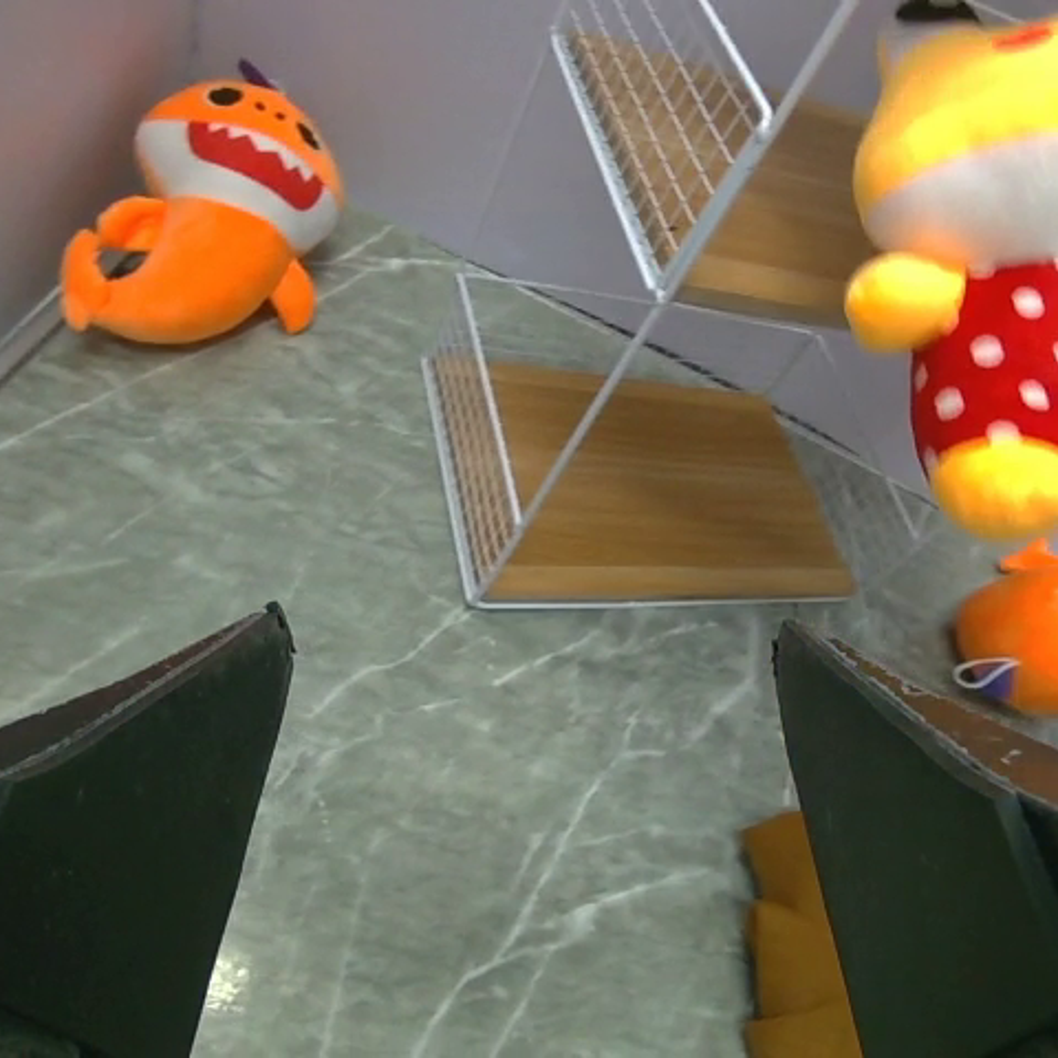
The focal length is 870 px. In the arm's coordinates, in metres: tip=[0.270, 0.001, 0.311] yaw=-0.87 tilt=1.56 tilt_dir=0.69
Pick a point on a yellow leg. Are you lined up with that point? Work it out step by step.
Yellow leg: at (1006, 490)
Going straight down, the gripper lands at: (262, 975)
Offset right in the picture ≈ 0.145 m
Offset up in the picture ≈ 0.086 m
Picture right, in the arm's axes = (cos(yaw), sin(yaw)) = (cos(-0.87), sin(-0.87)) = (0.645, -0.764)
Picture up, in the arm's axes = (-sin(yaw), cos(yaw)) = (0.764, 0.645)
Move = offset right * picture right + offset up * picture up = 0.145 * (0.645, -0.764) + 0.086 * (0.764, 0.645) = (0.159, -0.055) m
New position = tip + move = (0.270, 0.001) + (0.159, -0.055) = (0.429, -0.054) m
Distance to move = sqrt(0.159^2 + (-0.055)^2) = 0.168 m
Lined up (within 0.02 m)? 0.168 >= 0.02, so no
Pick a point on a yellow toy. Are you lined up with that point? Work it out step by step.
Yellow toy: at (1026, 170)
Going straight down, the gripper lands at: (262, 975)
Offset right in the picture ≈ 0.129 m
Offset up in the picture ≈ 0.164 m
Picture right, in the arm's axes = (cos(yaw), sin(yaw)) = (cos(-0.87), sin(-0.87)) = (0.645, -0.764)
Picture up, in the arm's axes = (-sin(yaw), cos(yaw)) = (0.764, 0.645)
Move = offset right * picture right + offset up * picture up = 0.129 * (0.645, -0.764) + 0.164 * (0.764, 0.645) = (0.209, 0.007) m
New position = tip + move = (0.270, 0.001) + (0.209, 0.007) = (0.479, 0.008) m
Distance to move = sqrt(0.209^2 + 0.007^2) = 0.209 m
Lined up (within 0.02 m)? 0.209 >= 0.02, so no
